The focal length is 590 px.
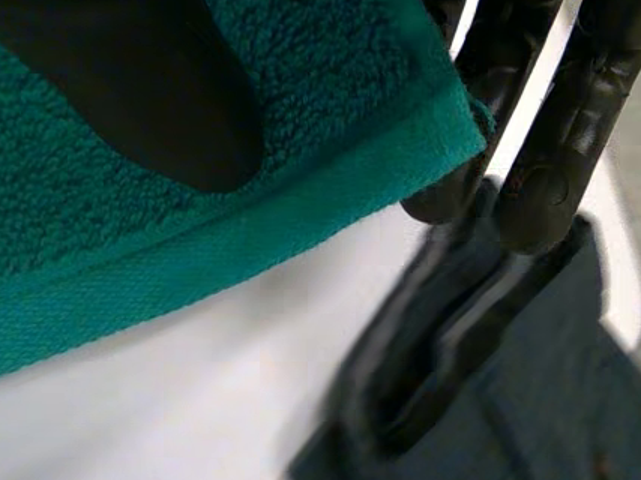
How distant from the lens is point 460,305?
265 millimetres

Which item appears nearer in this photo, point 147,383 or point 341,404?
point 147,383

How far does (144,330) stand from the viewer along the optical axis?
193 millimetres

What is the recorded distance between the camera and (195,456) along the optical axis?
0.20 metres

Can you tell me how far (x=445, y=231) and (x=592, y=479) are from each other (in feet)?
0.44

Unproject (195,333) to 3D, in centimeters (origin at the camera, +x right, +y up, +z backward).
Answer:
(-4.2, -3.2, -20.5)

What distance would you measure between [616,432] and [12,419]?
290mm

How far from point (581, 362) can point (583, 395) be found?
1.5 centimetres

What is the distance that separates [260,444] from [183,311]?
0.188 ft

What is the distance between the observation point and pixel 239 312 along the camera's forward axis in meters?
0.22

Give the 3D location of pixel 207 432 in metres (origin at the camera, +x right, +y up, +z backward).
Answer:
(-0.038, -0.065, -0.202)

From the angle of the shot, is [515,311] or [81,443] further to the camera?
[515,311]

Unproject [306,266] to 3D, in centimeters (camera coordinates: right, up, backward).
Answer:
(-0.5, -1.1, -24.8)

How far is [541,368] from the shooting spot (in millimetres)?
229

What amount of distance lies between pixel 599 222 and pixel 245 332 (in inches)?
16.45

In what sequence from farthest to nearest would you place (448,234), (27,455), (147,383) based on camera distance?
(448,234) → (147,383) → (27,455)

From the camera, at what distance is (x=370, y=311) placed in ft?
0.89

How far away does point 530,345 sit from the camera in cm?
22.7

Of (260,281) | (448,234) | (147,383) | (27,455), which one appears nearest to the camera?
(27,455)

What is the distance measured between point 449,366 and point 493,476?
1.64 inches

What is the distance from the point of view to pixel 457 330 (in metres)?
0.24

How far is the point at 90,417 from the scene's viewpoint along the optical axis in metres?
0.18
